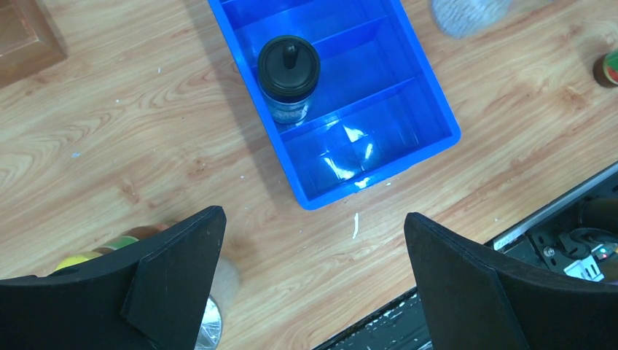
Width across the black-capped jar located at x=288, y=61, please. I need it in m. 0.057 m.
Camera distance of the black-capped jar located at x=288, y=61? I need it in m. 0.292 m.
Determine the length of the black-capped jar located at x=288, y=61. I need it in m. 0.097 m.
